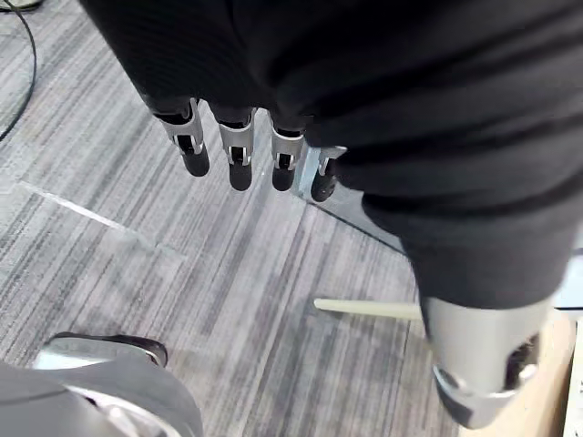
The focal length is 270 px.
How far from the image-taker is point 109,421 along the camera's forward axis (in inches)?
6.76

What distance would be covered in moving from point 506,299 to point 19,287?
0.638 meters

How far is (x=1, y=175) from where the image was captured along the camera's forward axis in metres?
0.468

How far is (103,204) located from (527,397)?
658 mm

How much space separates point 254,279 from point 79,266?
0.310 m

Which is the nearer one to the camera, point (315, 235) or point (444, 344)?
point (444, 344)

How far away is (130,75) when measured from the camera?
0.081 m

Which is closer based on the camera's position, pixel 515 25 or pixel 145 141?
pixel 515 25

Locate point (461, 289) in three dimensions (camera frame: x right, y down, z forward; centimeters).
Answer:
(3.9, 1.5, 6.6)

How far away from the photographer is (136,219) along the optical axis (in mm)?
530

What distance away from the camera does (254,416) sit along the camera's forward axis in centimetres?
53.4

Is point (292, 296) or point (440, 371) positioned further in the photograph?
point (292, 296)

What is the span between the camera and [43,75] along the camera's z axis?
52.2 cm

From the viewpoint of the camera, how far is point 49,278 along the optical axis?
1.524 ft

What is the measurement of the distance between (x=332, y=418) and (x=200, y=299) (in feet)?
1.247

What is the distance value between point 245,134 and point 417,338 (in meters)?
0.750

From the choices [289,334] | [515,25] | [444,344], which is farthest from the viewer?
[289,334]

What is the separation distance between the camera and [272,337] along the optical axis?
580 millimetres

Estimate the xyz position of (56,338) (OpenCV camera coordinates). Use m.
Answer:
(-0.396, 0.181, 0.451)

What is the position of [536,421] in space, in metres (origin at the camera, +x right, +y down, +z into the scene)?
(0.208, 0.170, 0.239)

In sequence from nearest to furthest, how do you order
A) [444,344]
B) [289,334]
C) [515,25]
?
[515,25] < [444,344] < [289,334]

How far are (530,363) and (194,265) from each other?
0.546 m

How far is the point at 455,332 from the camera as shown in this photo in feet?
0.260
